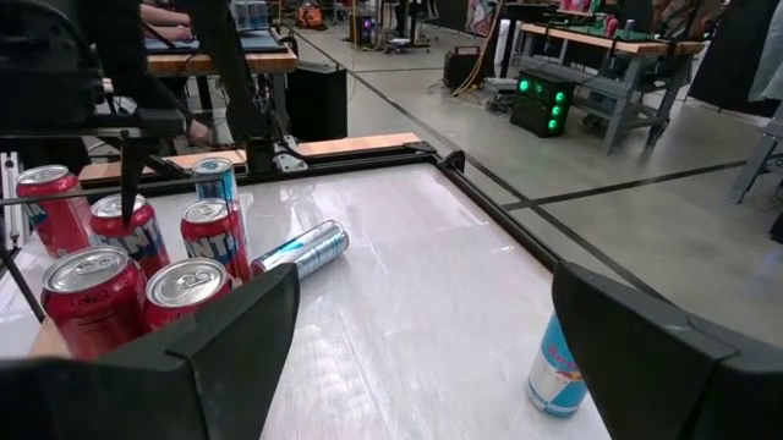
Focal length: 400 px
Query: If the arm must stay on the far side of the slim blue-and-silver can at [556, 384] from the silver-topped can at [191, 281], which side of the slim blue-and-silver can at [556, 384] should it be on, left or right?
Result: Right.
Query: Which side edge of the image, right or left, would the silver-topped can at [191, 281] reach if pushed sideways along the longest route out?
Result: Right.
Query: Were the slim blue-and-silver can at [556, 384] exchanged with an item placed at the very middle of the picture, in which direction, right or left, would the slim blue-and-silver can at [556, 384] be carried?
Result: Left.
